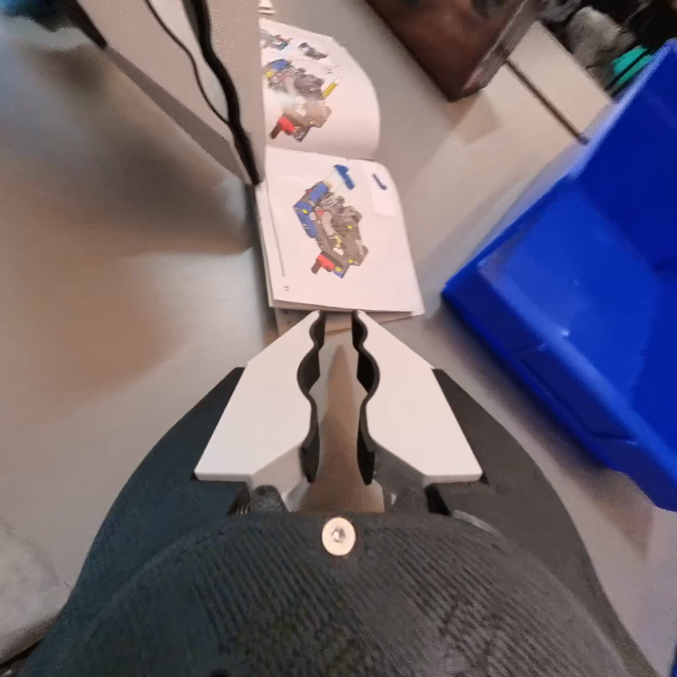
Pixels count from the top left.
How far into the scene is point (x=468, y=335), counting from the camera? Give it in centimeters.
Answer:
20.9 cm
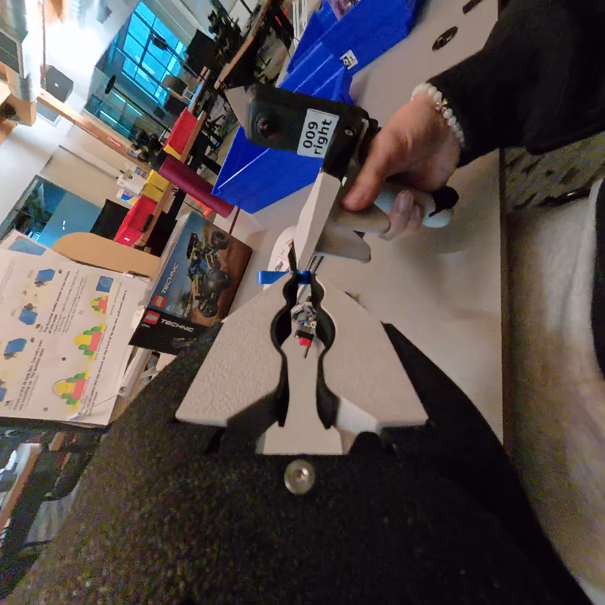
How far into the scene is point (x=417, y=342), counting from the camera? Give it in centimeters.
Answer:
24.0 cm
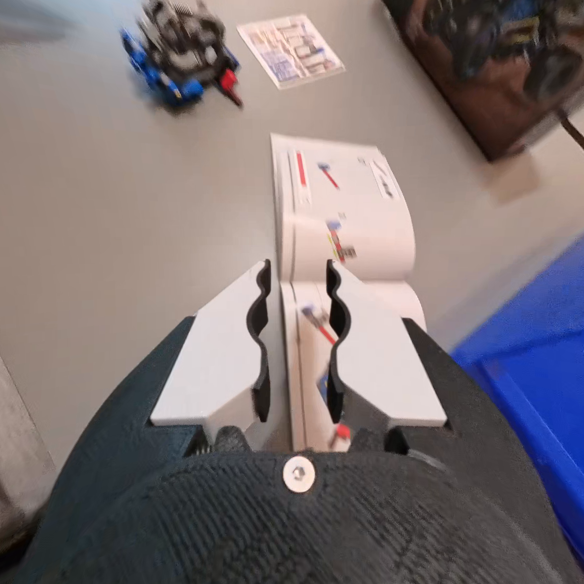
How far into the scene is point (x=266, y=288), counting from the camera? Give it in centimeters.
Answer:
12.5 cm
